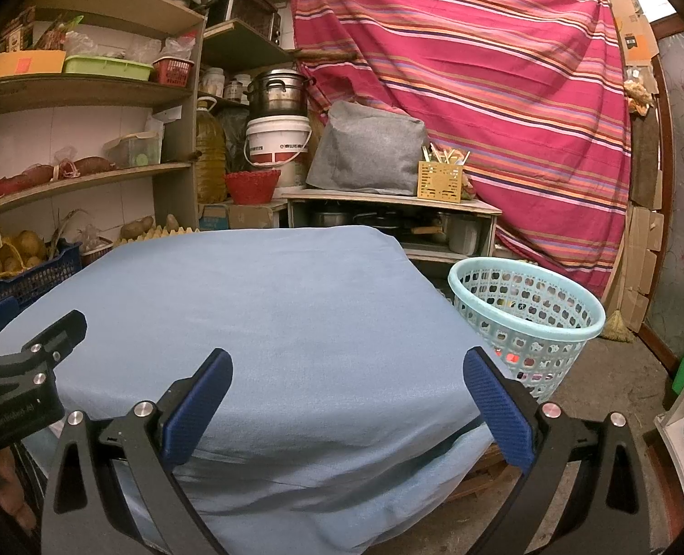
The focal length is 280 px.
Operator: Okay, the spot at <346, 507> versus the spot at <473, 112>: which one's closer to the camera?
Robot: the spot at <346, 507>
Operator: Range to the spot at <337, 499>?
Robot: 214 millimetres
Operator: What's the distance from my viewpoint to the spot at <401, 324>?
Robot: 290 millimetres
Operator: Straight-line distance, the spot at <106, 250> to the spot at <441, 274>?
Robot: 1292 millimetres
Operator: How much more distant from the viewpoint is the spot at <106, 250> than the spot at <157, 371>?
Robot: 400 millimetres
